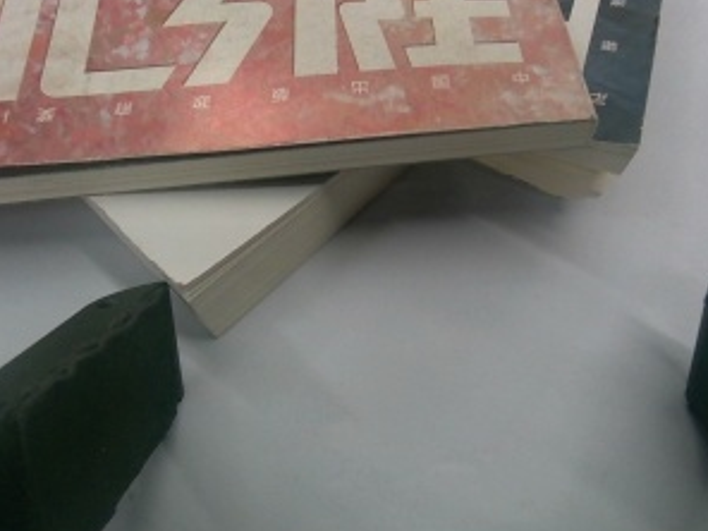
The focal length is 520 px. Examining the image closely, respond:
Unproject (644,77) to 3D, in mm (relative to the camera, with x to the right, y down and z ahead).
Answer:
(53, -34, 91)

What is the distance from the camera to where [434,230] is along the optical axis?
4.36 inches

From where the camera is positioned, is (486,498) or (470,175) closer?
(486,498)

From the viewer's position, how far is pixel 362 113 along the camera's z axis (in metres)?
0.084

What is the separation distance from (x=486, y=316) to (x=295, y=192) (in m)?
0.044

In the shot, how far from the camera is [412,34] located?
9.0cm

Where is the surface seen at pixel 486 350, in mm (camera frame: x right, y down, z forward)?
(25, 16, 98)

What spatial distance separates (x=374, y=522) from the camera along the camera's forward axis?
8.5cm

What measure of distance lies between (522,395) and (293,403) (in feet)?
0.138

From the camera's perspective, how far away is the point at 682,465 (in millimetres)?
86

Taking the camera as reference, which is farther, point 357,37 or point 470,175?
point 470,175

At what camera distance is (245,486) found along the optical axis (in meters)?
0.089

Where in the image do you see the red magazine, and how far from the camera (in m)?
[216, 65], 0.091 m

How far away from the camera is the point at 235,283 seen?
0.093 m

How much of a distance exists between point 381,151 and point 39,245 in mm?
79

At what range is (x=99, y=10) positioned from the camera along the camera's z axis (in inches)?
3.87

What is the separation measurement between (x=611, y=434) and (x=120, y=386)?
0.080m

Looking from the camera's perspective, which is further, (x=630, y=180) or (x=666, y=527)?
(x=630, y=180)
